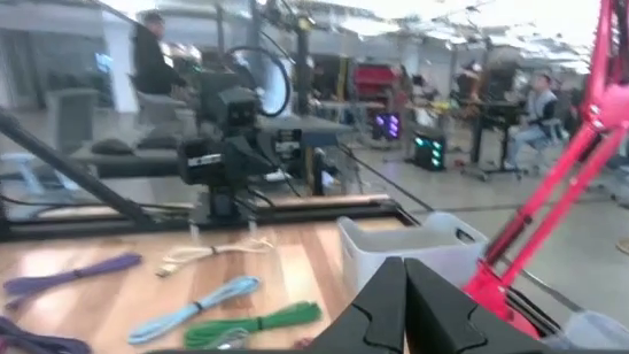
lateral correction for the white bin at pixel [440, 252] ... right
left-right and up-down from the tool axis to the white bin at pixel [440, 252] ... right by 8.3 centimetres / down by 16.8 centimetres
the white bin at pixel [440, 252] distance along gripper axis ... 34.3 centimetres
